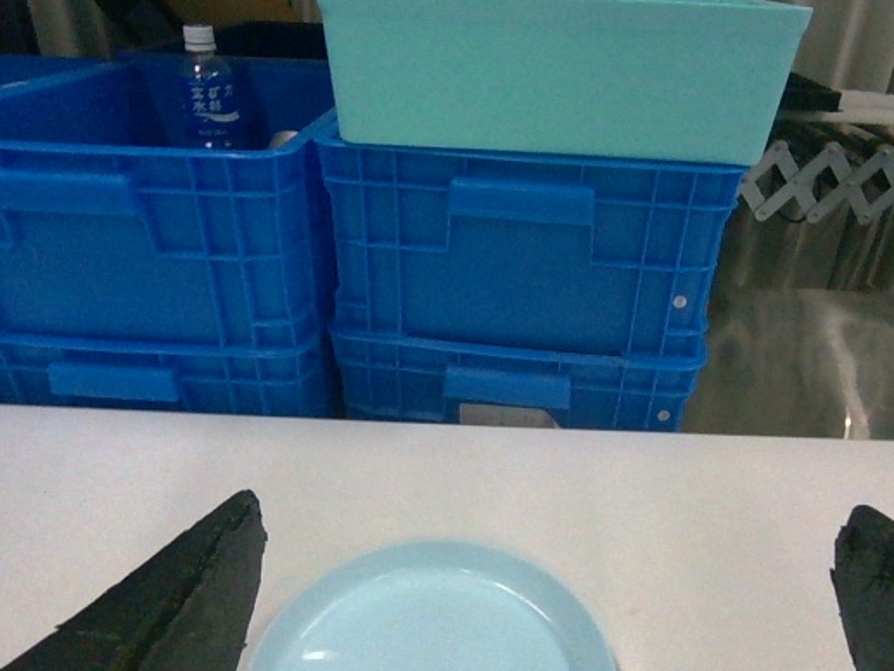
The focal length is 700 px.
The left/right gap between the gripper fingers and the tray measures 3.7 cm left.
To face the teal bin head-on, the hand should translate 3.0 cm right and 0.8 cm up.
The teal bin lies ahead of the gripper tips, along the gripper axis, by 41.7 cm.
